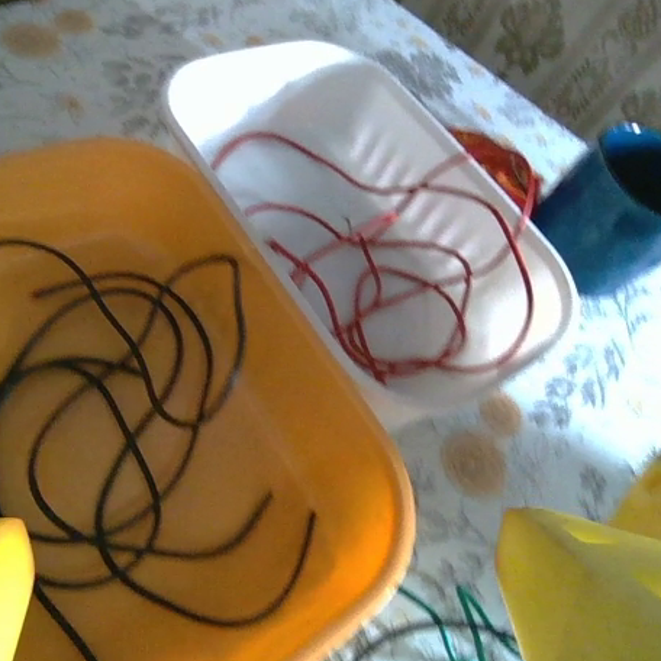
- To line the hand up with the blue cup at x=625, y=190, how far left or right, and how far up or down (centimetres)? Reply in plain English.
- 22 cm to the right and 1 cm up to line up with the blue cup at x=625, y=190.
- In this picture, how far from the camera is the blue cup at x=625, y=190 (centimetres)? Tell me briefly.
- Somewhere near 33 cm.
